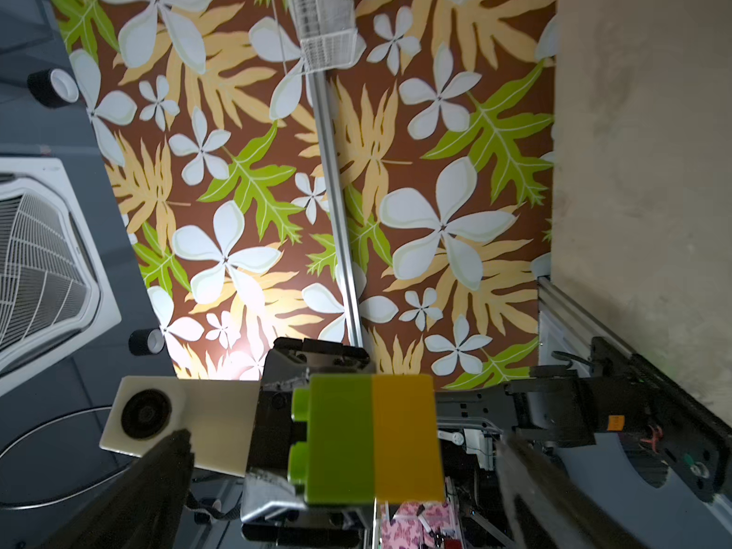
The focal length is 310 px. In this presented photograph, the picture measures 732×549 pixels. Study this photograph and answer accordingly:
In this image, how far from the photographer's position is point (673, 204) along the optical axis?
353mm

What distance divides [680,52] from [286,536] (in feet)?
1.614

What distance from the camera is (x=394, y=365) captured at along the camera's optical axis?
794mm

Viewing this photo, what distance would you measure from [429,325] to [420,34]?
1.791ft

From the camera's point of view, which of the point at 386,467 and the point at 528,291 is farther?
the point at 528,291

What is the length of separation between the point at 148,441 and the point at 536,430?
419 mm

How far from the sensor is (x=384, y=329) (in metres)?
0.765

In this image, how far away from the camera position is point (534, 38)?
575 millimetres

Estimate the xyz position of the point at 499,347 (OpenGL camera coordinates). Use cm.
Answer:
(30.3, -15.7, -75.7)

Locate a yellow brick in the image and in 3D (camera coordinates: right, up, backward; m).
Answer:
(406,438), at (0.012, -0.045, -0.095)

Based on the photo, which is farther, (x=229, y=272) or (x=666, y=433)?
(x=229, y=272)

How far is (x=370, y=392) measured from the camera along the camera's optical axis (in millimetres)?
100

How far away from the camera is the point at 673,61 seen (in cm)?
33.2

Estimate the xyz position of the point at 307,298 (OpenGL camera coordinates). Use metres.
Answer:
(-0.141, -0.053, -0.740)

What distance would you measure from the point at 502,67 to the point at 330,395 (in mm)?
672

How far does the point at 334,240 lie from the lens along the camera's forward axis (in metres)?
0.681

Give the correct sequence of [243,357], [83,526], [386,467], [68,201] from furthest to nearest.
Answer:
[68,201]
[243,357]
[386,467]
[83,526]

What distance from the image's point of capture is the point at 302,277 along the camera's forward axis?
0.725m
